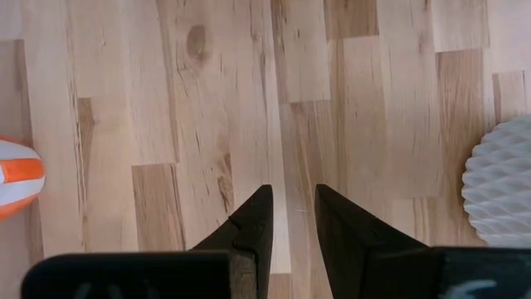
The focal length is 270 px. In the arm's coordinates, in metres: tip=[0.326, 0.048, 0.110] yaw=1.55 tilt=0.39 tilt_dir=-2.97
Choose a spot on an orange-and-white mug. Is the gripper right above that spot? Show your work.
Orange-and-white mug: at (22, 177)
Where the gripper would land: (294, 176)
Error right in the image ≈ -0.174 m
Error up in the image ≈ 0.003 m
Image right, in the arm's axes = (cos(yaw), sin(yaw)) = (cos(1.55), sin(1.55)) = (0.021, 1.000)
Image up, in the arm's axes = (-sin(yaw), cos(yaw)) = (-1.000, 0.021)
Move = error right × image right + error up × image up = -0.174 × (0.021, 1.000) + 0.003 × (-1.000, 0.021) = (-0.007, -0.174) m
Goal = tip + move = (0.326, 0.048) + (-0.007, -0.174) = (0.319, -0.126) m
Length of the move = √((-0.007)² + (-0.174)²) = 0.174 m
Lined up (within 0.02 m)? 0.174 ≥ 0.02, so no
